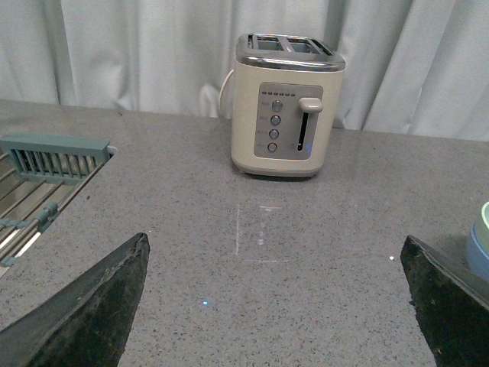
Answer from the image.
how wide would u say the cream toaster seen at (287, 76) is
(in cm) Number only.
=> 14.4
